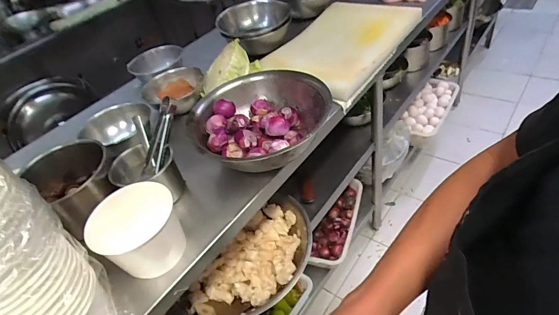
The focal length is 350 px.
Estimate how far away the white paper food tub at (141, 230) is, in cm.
57.1
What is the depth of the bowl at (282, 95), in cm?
72.3
